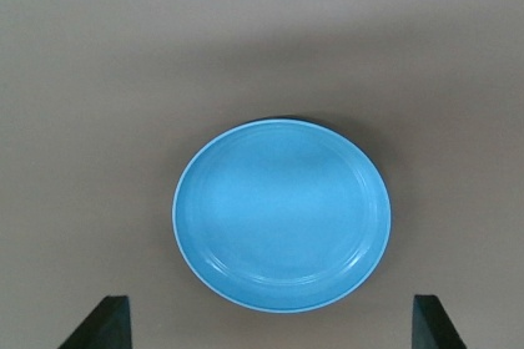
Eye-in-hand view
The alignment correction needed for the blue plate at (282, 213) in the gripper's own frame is 0.010 metres to the left and 0.048 metres down.
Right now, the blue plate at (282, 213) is 0.294 metres from the gripper tips.
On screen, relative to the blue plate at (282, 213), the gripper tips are lower.
